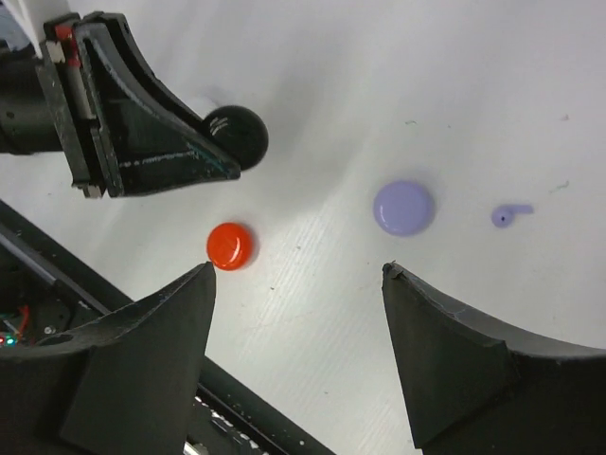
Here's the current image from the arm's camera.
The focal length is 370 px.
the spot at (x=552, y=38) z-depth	12.3 inches
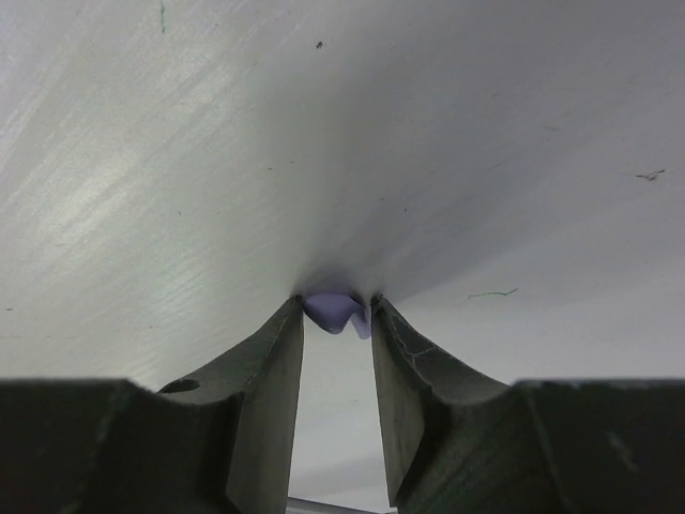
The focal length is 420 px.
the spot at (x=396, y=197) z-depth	4.4 inches
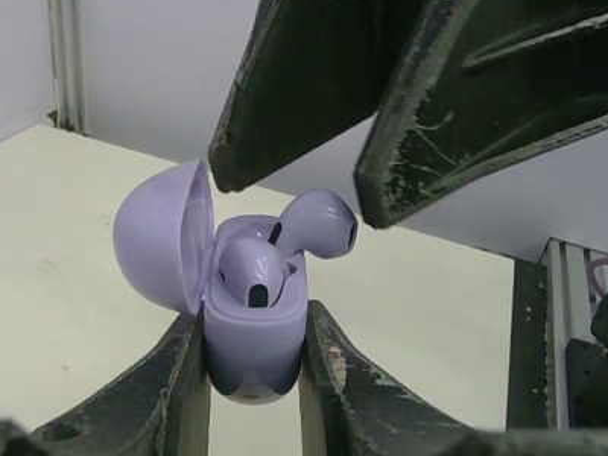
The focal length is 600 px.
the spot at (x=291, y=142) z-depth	6.4 inches
